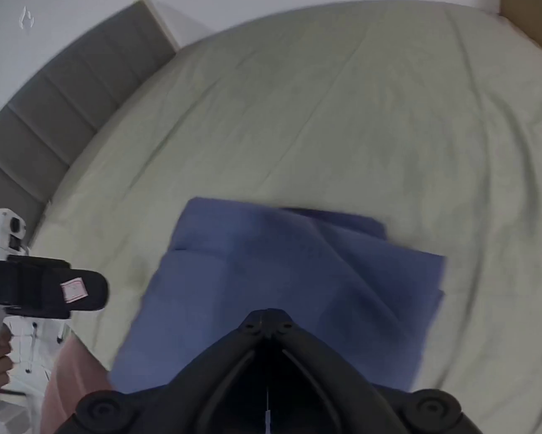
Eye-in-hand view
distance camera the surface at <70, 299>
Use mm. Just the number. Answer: 140
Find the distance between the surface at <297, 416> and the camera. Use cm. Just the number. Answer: 6.5
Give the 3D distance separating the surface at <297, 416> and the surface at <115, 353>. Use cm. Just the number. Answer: 24.6
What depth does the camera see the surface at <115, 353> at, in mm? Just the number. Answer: 203
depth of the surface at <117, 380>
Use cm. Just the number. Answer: 17.9
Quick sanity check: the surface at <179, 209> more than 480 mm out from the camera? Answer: no
